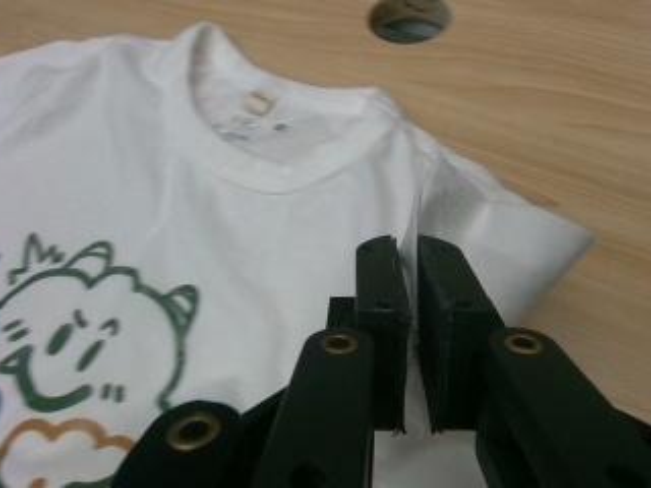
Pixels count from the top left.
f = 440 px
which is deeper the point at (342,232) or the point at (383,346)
the point at (342,232)
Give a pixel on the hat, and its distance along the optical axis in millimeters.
hat not visible
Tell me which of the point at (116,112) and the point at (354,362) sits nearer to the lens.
the point at (354,362)
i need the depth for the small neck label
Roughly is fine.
240 mm
